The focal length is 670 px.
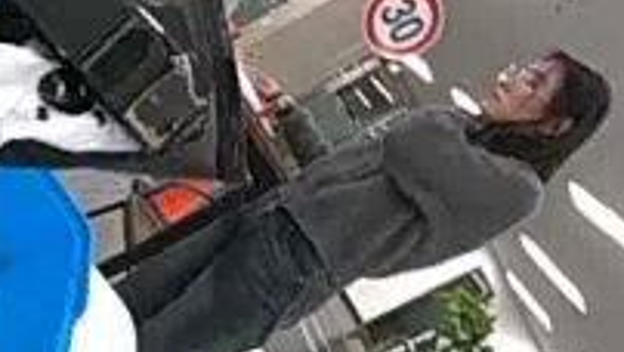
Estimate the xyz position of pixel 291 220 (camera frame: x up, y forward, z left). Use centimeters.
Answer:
(-8.2, 127.7, 4.3)

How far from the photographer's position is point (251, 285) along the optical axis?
1.252 meters

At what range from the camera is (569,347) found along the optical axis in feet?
23.868

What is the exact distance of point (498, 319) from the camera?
7.772 metres

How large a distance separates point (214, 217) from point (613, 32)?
3115 mm

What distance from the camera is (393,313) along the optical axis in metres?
7.794

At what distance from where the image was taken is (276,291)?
1254 millimetres

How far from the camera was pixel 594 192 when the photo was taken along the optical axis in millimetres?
5145

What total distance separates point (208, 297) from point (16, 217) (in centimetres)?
74.2

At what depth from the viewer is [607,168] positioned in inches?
187.91

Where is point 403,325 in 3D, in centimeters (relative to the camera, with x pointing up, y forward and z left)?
(-160.4, 773.1, -92.6)

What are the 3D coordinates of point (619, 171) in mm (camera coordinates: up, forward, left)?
(48, 4666, -1896)

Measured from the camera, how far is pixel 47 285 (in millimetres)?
501

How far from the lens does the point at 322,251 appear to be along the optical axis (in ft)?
4.128
